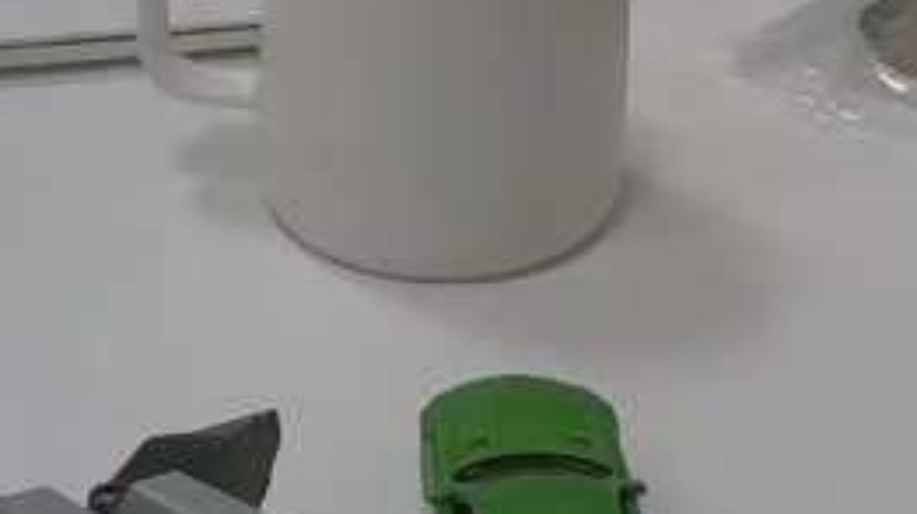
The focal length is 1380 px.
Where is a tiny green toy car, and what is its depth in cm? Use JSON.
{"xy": [530, 480], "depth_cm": 23.2}
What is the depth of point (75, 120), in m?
0.382
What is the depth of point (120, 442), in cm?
26.6
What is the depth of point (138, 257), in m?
0.324
